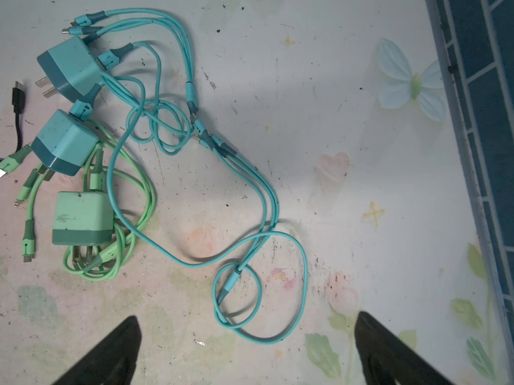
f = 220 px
<question>If this photo were mirrored horizontally, on which side of the green adapter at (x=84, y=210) would the gripper appear, left or right?</question>
<answer>Left</answer>
<question>If a hook dragged the teal charger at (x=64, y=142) horizontally until it lined up with the picture's centre, would it move right or left?</question>
<answer>Right</answer>
